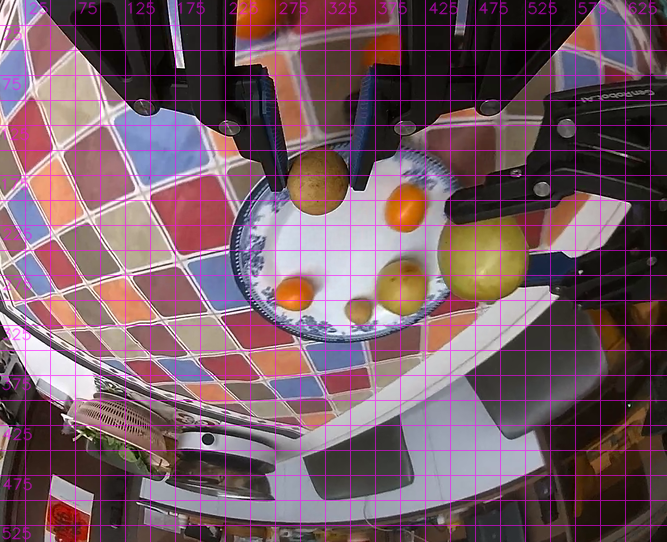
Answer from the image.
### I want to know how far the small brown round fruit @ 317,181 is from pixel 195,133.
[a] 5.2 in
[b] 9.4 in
a

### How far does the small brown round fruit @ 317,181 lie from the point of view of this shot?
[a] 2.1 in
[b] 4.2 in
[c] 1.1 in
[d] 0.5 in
b

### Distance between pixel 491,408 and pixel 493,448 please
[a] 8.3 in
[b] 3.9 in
a

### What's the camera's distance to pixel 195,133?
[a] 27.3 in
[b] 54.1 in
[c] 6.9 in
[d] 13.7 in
c

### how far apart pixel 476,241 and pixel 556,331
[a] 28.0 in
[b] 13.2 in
a

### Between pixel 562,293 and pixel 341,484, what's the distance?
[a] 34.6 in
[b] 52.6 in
a

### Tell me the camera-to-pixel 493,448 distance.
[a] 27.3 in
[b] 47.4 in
a

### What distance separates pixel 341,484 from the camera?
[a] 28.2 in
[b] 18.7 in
a

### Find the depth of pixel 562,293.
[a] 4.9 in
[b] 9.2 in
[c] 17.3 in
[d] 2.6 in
a

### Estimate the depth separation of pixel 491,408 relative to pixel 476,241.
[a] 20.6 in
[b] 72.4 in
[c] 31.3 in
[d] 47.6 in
a

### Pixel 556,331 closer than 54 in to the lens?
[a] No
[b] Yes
b

